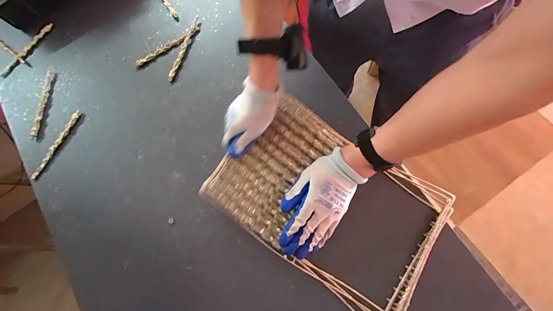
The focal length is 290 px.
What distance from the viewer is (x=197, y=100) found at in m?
0.582

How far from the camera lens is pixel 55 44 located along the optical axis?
2.138 ft

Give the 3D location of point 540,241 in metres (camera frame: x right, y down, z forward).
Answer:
(0.988, 0.320, 1.081)

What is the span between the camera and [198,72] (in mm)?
596

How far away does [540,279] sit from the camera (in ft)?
3.347

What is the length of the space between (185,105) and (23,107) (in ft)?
1.098

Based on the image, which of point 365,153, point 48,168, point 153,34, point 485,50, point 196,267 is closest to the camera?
point 485,50

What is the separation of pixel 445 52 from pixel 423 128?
0.330 meters

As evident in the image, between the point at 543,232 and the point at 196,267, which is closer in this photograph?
the point at 196,267

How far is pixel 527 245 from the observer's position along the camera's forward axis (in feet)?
3.530

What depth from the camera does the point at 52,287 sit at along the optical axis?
1.122 m

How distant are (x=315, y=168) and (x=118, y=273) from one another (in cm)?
37.6

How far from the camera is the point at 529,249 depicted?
42.07 inches

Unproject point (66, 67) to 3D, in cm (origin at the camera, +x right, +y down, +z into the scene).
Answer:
(-45.5, -19.1, 62.7)

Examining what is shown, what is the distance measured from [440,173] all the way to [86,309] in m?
1.225

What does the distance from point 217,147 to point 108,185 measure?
218 millimetres

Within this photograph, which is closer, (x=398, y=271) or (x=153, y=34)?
(x=398, y=271)

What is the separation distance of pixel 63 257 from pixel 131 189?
152 mm

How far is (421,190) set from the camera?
484 mm

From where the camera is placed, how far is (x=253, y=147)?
19.47 inches

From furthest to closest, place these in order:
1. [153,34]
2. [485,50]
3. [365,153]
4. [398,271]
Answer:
[153,34] > [398,271] > [365,153] > [485,50]

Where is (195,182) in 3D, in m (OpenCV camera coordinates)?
(-0.151, 0.051, 0.537)
